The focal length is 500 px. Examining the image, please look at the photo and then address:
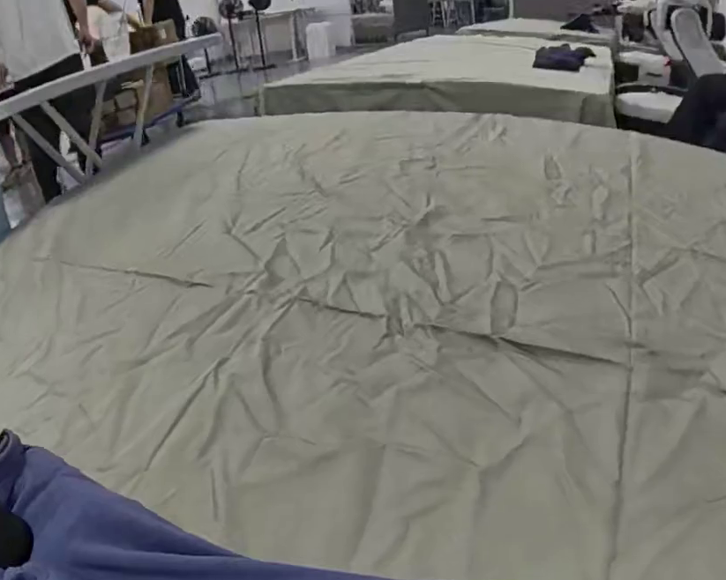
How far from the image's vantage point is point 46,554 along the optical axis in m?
0.221

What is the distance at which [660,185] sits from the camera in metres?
0.648

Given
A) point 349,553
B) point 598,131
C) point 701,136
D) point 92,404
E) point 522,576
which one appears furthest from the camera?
point 701,136

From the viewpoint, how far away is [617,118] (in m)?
1.976

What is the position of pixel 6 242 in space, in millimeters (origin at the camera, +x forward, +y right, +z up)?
(757, -631, 115)

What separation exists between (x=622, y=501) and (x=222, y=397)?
0.295m

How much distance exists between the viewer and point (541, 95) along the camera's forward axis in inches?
51.29

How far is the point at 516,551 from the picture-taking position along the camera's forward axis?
0.240 meters

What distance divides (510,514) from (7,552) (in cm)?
30.1

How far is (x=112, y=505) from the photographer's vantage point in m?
0.235

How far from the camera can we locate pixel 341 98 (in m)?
1.564

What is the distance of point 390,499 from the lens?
0.281m

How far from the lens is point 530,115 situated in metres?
1.341

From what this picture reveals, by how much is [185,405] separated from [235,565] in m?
0.178

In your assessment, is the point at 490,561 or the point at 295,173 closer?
the point at 490,561

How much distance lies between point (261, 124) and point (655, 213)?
0.832m

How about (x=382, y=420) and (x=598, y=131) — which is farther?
(x=598, y=131)

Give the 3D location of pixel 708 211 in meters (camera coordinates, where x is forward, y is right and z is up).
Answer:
(0.573, 0.461, 0.130)

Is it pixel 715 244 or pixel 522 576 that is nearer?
pixel 522 576

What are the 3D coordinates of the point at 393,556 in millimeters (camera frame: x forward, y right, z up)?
(249, 16, -147)

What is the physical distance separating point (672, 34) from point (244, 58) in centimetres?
612.8

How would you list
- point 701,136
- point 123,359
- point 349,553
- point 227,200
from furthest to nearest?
1. point 701,136
2. point 227,200
3. point 123,359
4. point 349,553

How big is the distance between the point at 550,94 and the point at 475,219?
0.943 metres
